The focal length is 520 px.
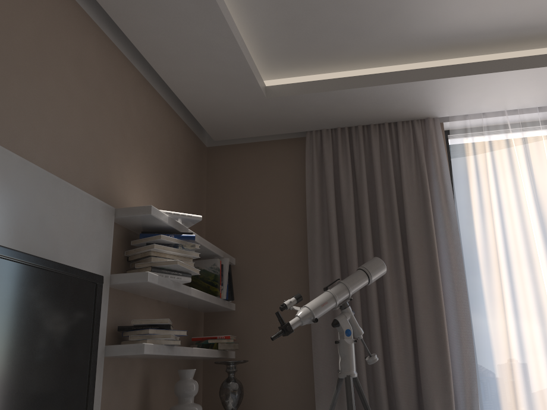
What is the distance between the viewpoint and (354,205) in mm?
3636

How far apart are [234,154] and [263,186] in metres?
0.37

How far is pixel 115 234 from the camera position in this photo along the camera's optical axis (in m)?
2.74

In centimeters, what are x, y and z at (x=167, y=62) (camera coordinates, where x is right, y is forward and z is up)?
(-59, 308, 81)

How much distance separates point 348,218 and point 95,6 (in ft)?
6.47

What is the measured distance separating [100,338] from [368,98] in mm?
2180

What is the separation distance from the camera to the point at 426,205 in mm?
3491

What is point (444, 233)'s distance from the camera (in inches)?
135

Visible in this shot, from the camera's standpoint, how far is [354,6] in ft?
9.37

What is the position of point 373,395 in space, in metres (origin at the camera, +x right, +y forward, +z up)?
(0.63, 3.24, -1.20)

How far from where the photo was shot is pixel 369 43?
3.17 metres

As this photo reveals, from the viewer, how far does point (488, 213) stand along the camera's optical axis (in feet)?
11.2

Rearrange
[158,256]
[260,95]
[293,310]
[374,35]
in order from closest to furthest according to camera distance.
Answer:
[158,256] → [374,35] → [260,95] → [293,310]

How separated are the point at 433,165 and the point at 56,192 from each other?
2.43m

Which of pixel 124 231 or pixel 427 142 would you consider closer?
pixel 124 231

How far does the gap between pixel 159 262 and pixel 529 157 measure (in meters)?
2.55

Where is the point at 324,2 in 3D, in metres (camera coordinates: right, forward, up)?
(0.28, 2.83, 1.10)

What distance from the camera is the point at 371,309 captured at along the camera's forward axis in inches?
132

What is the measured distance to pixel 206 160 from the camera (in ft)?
13.6

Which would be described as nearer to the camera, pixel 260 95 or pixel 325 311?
pixel 325 311

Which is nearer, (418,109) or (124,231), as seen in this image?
(124,231)

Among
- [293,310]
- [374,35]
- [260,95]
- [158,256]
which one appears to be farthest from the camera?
[293,310]

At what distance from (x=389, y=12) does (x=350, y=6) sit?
0.23 m
